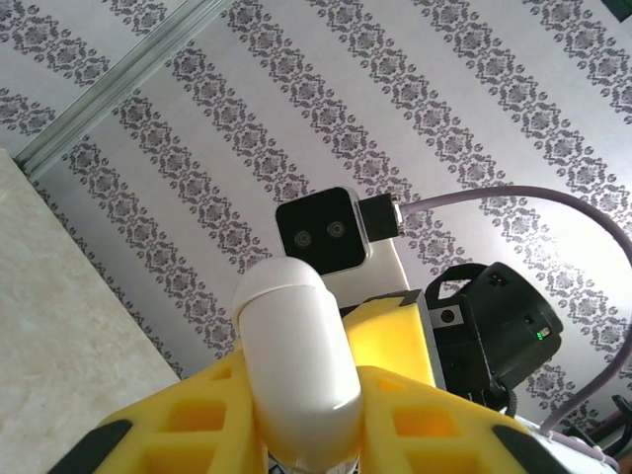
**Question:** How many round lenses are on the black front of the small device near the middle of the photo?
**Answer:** Two

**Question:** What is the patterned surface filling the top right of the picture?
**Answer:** Wallpaper with ornate stripes

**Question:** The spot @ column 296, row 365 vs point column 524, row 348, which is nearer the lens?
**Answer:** the spot @ column 296, row 365

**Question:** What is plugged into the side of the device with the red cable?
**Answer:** The cable is greyish purple, not red; it has a black plug.

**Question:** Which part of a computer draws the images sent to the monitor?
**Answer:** The graphics card (GPU)

